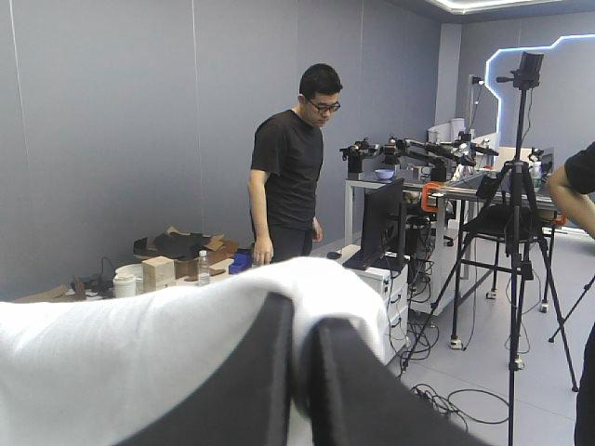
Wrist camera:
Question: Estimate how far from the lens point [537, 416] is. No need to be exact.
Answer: About 2.3m

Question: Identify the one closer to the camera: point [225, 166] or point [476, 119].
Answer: Point [225, 166]

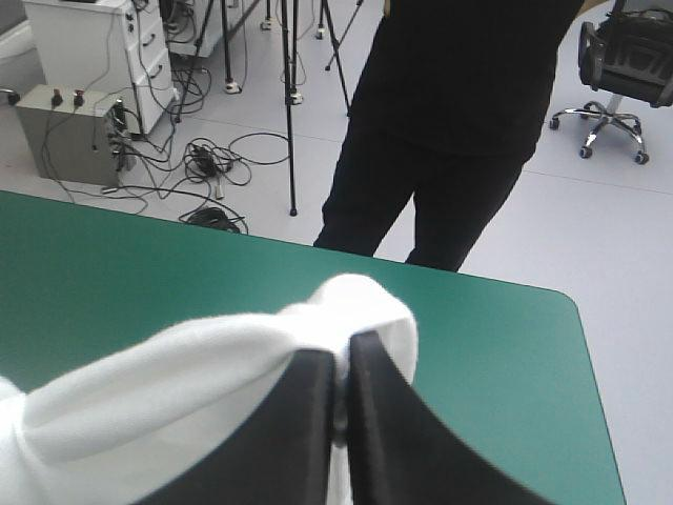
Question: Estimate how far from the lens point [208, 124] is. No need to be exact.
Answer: About 2.6m

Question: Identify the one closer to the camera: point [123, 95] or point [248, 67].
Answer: Point [123, 95]

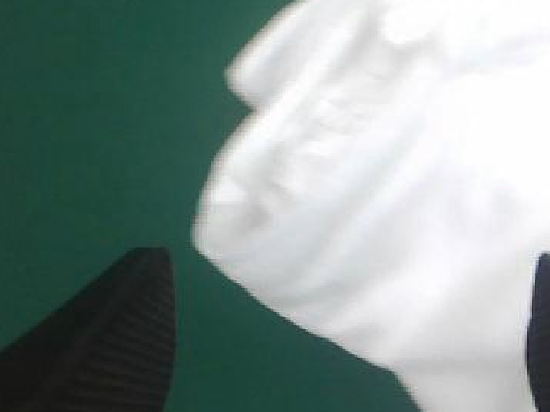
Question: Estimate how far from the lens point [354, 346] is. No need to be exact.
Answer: About 0.3m

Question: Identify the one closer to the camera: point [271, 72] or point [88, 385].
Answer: Point [88, 385]

